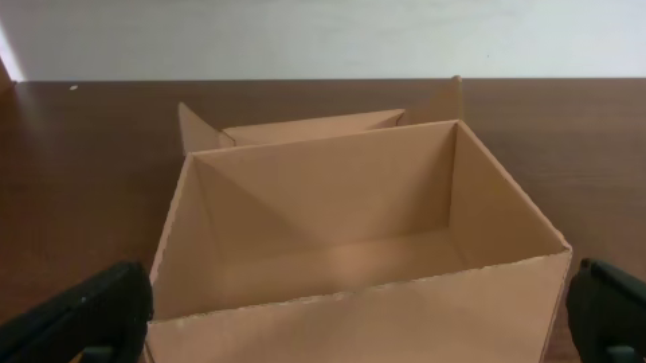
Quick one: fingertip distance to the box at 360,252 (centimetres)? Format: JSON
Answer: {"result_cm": 25.3}
